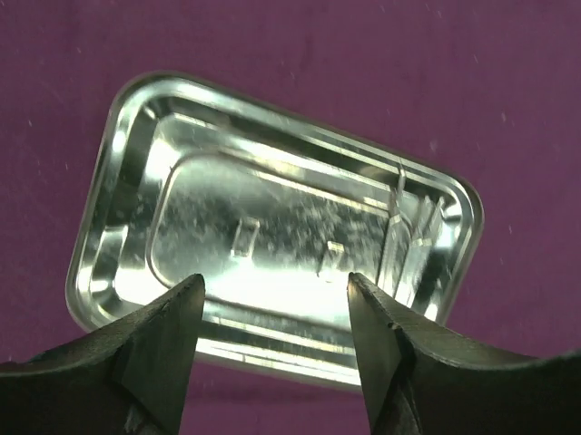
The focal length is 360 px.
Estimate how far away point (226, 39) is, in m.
0.21
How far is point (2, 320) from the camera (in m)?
0.22
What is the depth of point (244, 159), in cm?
22.2
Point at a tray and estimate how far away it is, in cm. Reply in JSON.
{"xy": [216, 185], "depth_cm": 22.2}
